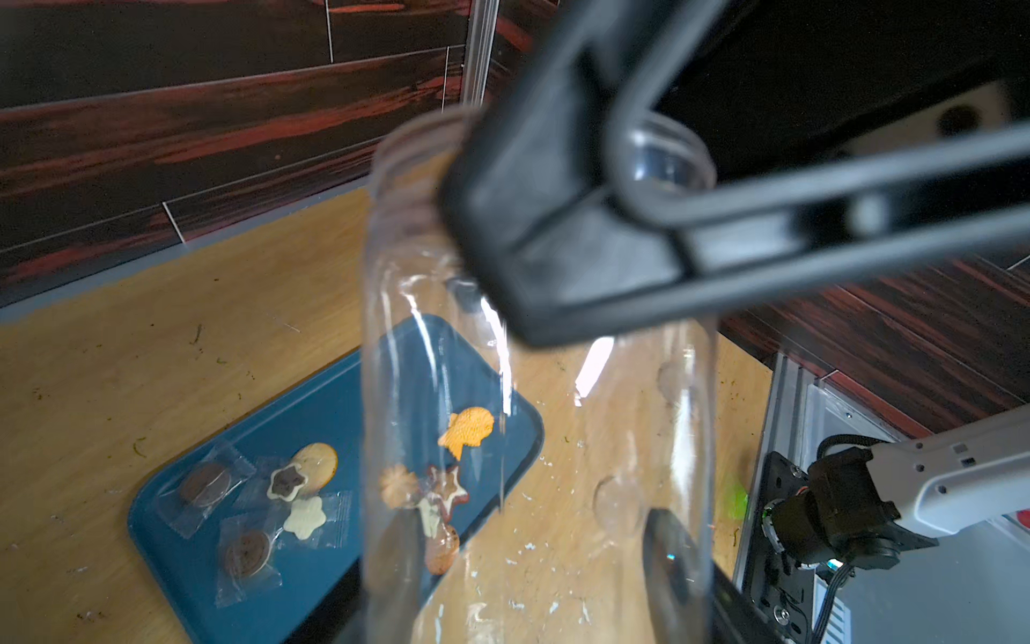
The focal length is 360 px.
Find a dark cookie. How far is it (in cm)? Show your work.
Position in the image: (205, 486)
Opposite edges: (192, 471), (220, 499)
Size in pixels = sqrt((220 - 192)^2 + (499 - 471)^2) = 40 px
Real size: about 3.4 cm
Distance from the camera = focal length * real size / size in pixels = 360 * 3.4 / 40 = 30.6 cm
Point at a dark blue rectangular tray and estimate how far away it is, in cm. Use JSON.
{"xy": [316, 414], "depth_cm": 36.1}
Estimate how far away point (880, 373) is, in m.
0.56
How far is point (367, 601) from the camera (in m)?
0.07
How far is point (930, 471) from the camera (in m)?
0.29
